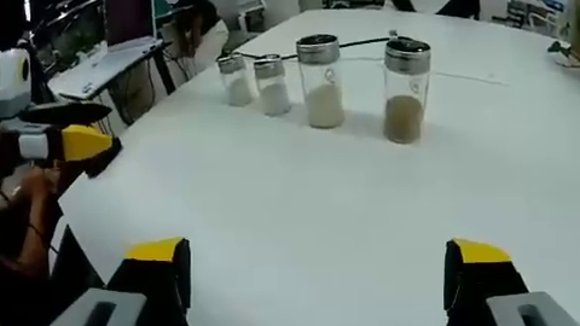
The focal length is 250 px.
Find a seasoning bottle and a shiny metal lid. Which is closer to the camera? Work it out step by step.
Seasoning bottle: pixel (315, 51), depth ≈ 29.6 cm
Shiny metal lid: pixel (407, 57), depth ≈ 25.5 cm
Comparison: 25.5 < 29.6
Closer: shiny metal lid
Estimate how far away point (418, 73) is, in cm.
26.2
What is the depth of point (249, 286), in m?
0.190
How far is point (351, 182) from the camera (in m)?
0.278
